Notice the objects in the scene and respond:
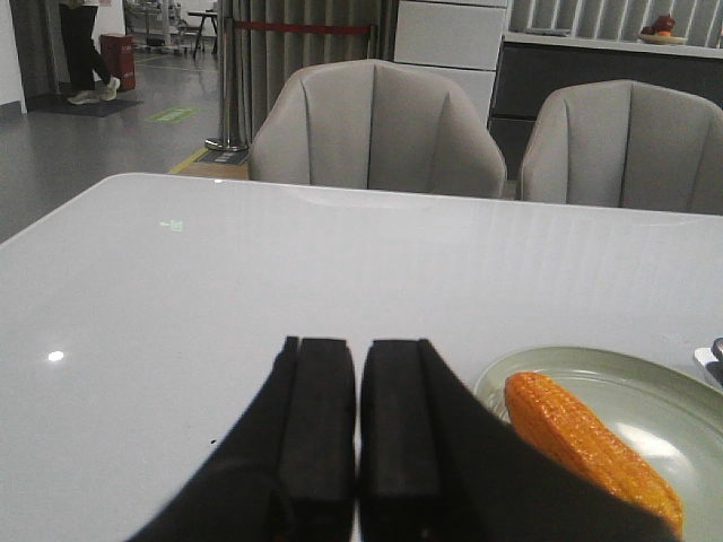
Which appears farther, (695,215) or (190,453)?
(695,215)

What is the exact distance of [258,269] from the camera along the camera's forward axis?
23.70 inches

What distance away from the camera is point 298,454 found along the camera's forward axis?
7.7cm

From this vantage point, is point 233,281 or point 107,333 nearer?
point 107,333

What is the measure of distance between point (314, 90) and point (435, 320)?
0.694 m

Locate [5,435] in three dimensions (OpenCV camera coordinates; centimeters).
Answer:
(-22.7, 12.0, 35.4)

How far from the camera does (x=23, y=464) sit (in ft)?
1.092

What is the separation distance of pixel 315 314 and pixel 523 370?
197mm

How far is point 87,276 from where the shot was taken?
561 millimetres

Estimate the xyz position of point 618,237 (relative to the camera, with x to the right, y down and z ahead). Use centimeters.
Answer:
(34.9, -1.1, 76.0)

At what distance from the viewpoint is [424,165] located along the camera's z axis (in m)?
1.112

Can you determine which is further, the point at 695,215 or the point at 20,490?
the point at 695,215

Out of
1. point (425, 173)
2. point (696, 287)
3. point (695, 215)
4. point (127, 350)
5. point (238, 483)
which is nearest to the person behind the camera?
point (238, 483)

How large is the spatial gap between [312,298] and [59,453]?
25.7 centimetres

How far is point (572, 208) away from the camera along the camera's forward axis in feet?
2.865

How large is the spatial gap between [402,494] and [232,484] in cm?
2.2

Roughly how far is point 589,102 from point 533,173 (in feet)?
0.698

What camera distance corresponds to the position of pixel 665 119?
1.120m

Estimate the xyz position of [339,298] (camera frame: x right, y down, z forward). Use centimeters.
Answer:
(-2.3, 5.3, 55.1)

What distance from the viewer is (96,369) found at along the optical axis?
42.1cm

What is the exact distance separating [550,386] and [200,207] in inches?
21.99

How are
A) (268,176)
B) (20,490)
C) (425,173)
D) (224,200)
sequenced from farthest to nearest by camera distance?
1. (425,173)
2. (268,176)
3. (224,200)
4. (20,490)

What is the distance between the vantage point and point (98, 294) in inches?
20.83
